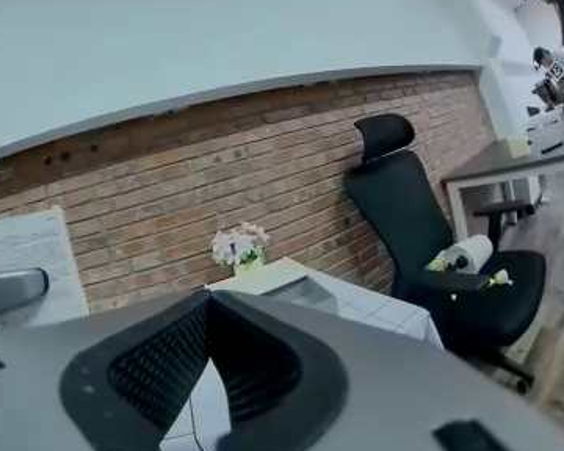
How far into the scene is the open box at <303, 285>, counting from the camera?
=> approx. 24.1 inches
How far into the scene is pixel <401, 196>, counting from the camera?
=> approx. 42.4 inches
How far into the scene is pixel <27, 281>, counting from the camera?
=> approx. 4.4 inches
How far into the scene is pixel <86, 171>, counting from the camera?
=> approx. 25.9 inches
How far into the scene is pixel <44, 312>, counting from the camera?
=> approx. 5.0 inches
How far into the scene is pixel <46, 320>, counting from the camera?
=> approx. 5.0 inches
